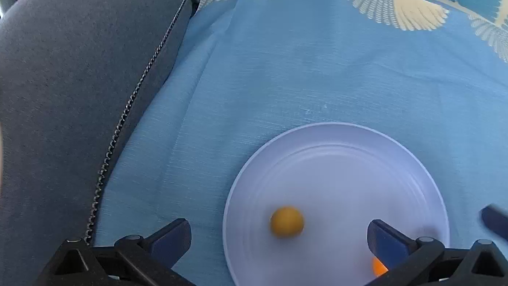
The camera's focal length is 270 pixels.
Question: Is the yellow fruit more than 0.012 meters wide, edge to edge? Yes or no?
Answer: Yes

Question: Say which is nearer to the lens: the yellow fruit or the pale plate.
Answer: The yellow fruit

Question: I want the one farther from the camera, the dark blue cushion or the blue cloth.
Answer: The blue cloth

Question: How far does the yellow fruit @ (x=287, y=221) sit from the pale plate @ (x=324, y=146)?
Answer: 0.083 meters

